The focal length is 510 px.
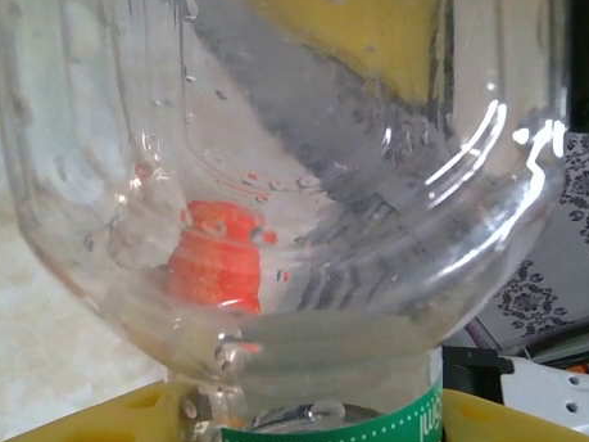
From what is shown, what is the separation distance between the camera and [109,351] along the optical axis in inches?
11.71

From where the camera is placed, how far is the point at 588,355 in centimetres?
60.1

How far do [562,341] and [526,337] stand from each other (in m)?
0.04

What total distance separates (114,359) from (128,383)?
0.02 meters

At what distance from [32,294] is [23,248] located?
0.089ft

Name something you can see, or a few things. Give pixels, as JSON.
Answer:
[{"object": "clear bottle", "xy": [282, 144]}]

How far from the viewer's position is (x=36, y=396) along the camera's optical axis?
0.26 m

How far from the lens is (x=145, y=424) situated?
74mm

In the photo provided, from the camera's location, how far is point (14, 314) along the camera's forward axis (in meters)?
0.27

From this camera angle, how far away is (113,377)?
11.51 inches

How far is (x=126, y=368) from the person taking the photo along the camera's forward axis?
0.30 metres

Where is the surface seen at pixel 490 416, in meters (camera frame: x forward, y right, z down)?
(0.077, 0.031, 0.030)

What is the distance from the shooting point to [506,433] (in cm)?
7.1

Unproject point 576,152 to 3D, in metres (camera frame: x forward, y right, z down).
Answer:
(0.501, 0.286, -0.070)

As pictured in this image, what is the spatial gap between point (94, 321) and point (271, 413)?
276 mm
